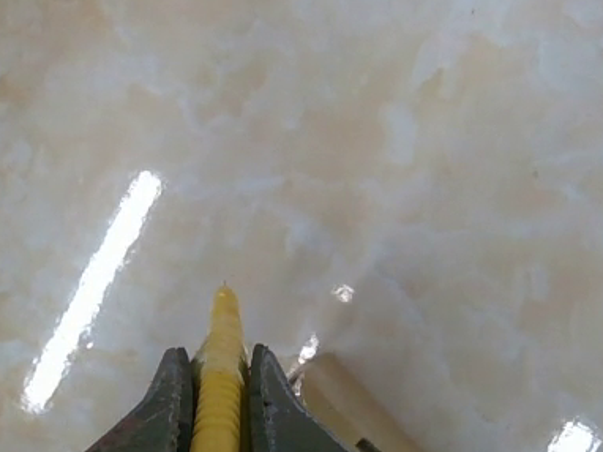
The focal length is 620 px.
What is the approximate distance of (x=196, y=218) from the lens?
276mm

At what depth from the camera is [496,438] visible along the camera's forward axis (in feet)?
0.817

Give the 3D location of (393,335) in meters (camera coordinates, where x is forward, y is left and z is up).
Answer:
(0.258, -0.038, -0.046)

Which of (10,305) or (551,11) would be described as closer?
(551,11)

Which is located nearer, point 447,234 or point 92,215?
point 447,234

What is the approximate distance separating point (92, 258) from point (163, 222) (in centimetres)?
3.9

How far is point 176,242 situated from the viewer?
276 millimetres

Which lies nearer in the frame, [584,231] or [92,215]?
[584,231]

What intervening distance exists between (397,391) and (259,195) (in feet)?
0.333

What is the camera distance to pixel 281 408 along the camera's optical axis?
10.2 centimetres

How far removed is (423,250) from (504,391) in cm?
6.5

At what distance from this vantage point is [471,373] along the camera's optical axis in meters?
0.253

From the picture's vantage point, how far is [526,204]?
255 millimetres

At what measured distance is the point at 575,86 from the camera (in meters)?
0.256

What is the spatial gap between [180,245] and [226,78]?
77 mm

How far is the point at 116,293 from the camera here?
27.9cm

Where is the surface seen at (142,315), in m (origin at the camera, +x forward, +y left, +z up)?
(0.276, 0.073, -0.041)

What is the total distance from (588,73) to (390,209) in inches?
3.57

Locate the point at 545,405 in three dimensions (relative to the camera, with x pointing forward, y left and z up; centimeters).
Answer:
(24.7, -9.6, -7.1)

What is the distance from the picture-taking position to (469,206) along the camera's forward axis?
0.258 m

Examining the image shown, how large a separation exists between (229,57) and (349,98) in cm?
5.7
